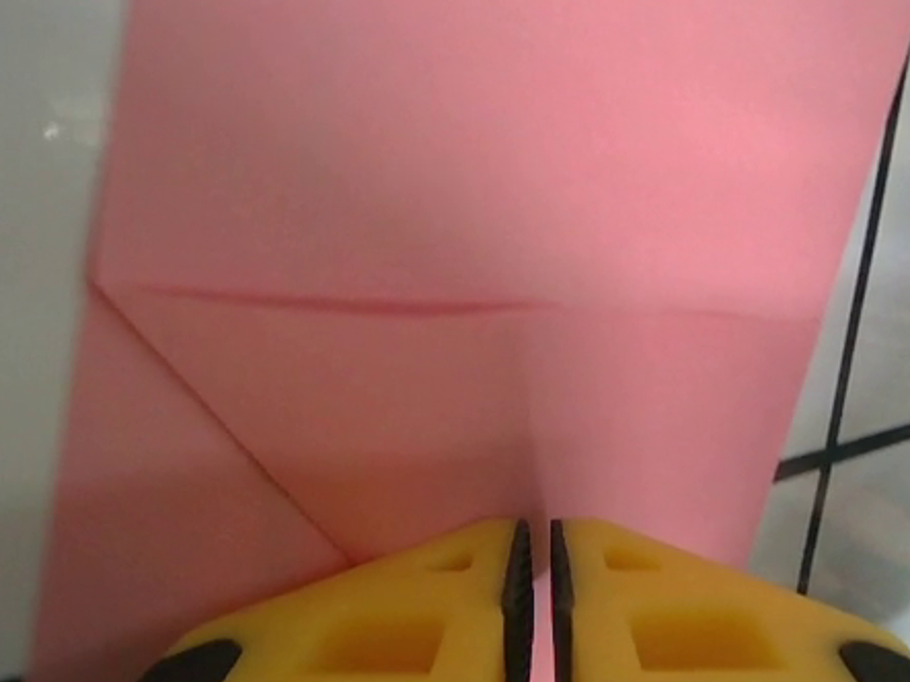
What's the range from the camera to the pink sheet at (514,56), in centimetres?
8.1

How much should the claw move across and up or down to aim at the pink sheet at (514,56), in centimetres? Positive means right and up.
-0.3, 5.4

